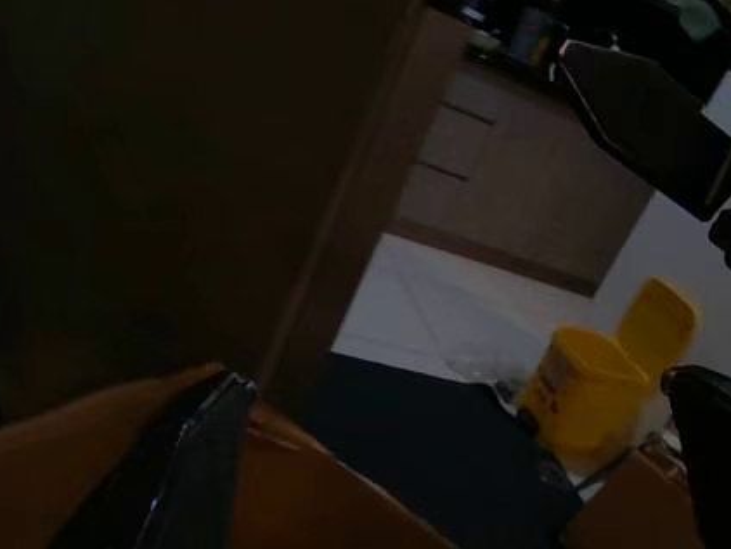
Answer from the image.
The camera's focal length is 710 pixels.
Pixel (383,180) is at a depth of 66.4 centimeters.
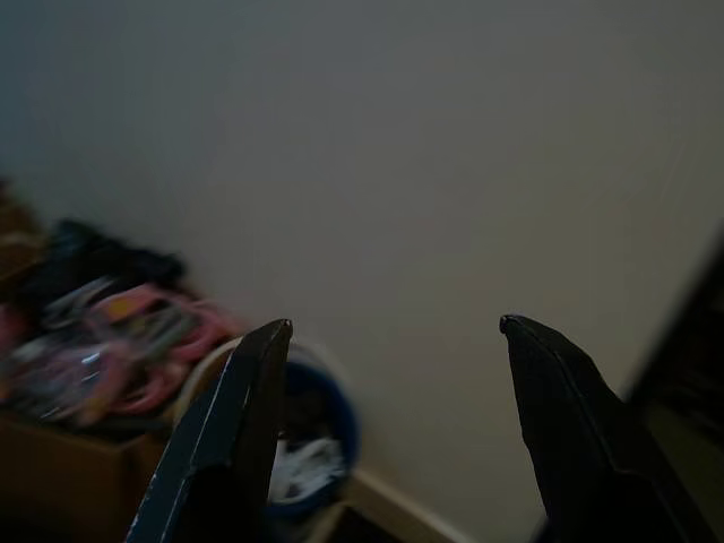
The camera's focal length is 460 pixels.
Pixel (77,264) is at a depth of 89.1 centimeters.
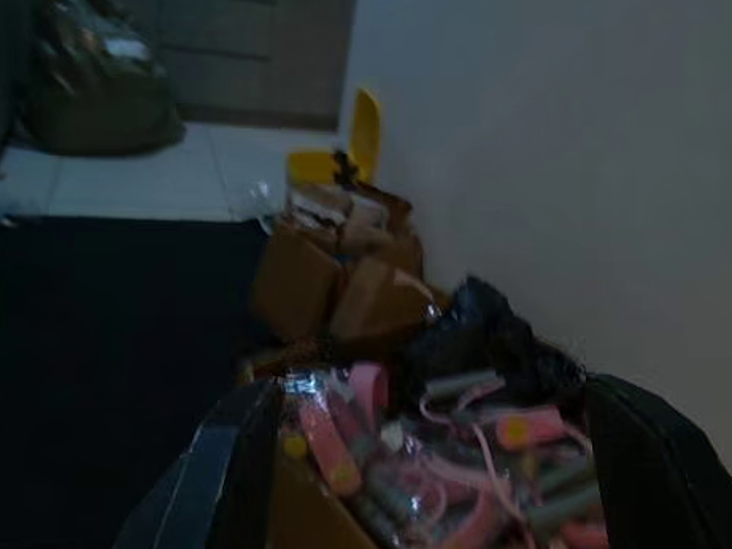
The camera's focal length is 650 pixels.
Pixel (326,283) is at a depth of 125.4 centimeters.
